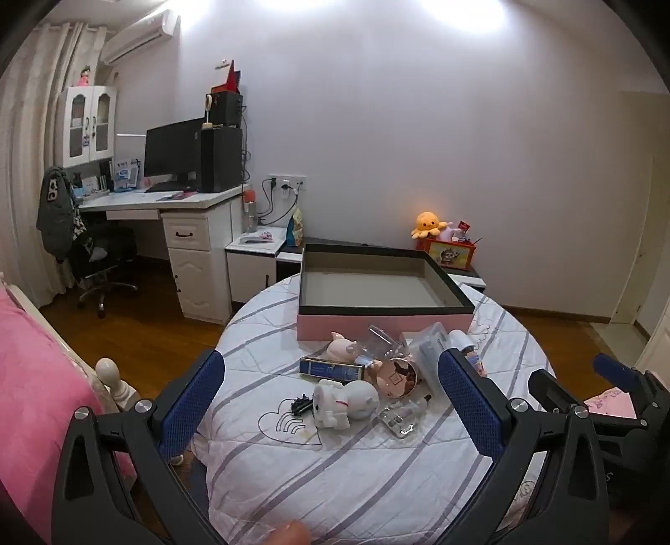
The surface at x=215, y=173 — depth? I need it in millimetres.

1211mm.

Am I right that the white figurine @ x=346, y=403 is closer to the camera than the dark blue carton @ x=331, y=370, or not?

Yes.

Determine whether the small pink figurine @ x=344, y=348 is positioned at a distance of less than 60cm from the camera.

Yes.

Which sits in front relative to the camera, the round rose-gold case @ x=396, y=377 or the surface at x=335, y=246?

The round rose-gold case @ x=396, y=377.

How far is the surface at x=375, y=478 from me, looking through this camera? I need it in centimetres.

18.7cm.

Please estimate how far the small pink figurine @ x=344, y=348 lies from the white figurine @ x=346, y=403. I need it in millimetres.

92mm.

